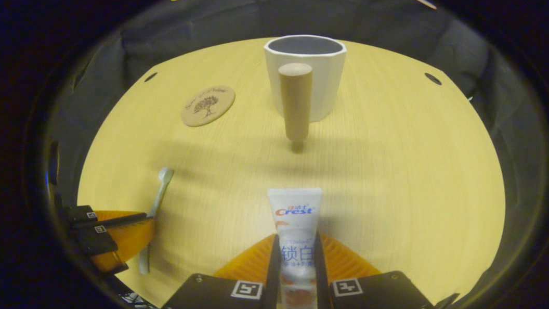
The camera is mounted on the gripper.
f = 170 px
The depth of the surface at (187, 115) is 0.222 metres.
As far as I can tell, the surface at (252, 165) is 0.172 metres from the camera.
The surface at (310, 141) has a depth from the camera of 0.175 metres.
Looking at the surface at (160, 196) and the surface at (425, 159), what sits nearer the lens is the surface at (425, 159).
The real-world distance between the surface at (252, 165) and the surface at (175, 237) is approximately 0.136 metres.
Looking through the camera, the surface at (305, 179) is about 0.157 metres away.
The z-distance from the camera to the surface at (175, 237) is 0.145 metres.
